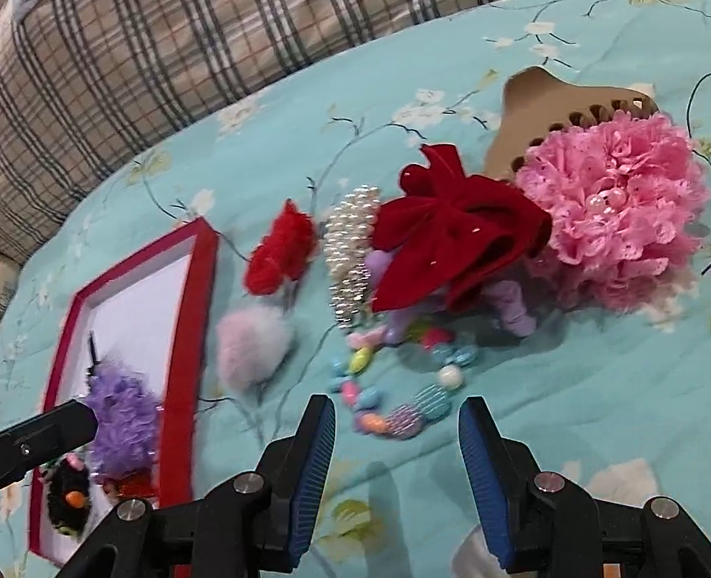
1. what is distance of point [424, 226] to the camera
That's 17.2 centimetres.
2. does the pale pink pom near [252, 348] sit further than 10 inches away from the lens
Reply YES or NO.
NO
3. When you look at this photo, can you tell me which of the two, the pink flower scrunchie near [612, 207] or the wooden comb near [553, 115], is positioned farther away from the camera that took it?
the wooden comb
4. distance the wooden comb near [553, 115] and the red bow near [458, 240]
10.5 centimetres or so.
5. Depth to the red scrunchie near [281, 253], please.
About 23.6 centimetres from the camera.
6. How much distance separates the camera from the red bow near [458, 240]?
The red bow near [458, 240] sits about 13.9 centimetres away.
